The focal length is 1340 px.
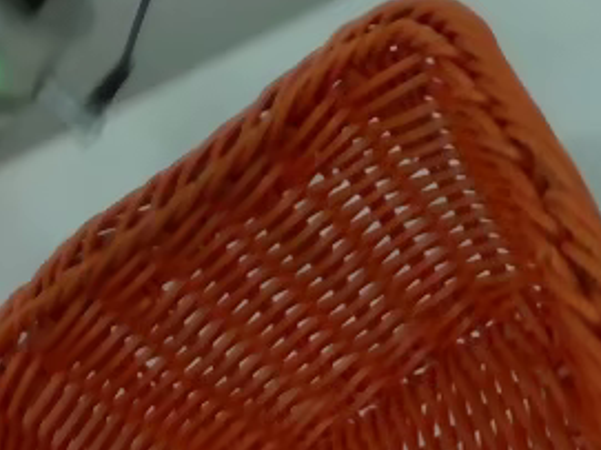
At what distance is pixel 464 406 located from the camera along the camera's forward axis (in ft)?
1.83

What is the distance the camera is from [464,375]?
571 millimetres

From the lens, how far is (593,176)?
0.66 metres

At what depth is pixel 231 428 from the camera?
58.4 centimetres

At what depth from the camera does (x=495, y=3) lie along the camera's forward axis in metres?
0.83

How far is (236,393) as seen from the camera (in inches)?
22.92

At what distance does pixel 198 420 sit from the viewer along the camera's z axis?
1.898 feet

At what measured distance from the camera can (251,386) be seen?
583 millimetres
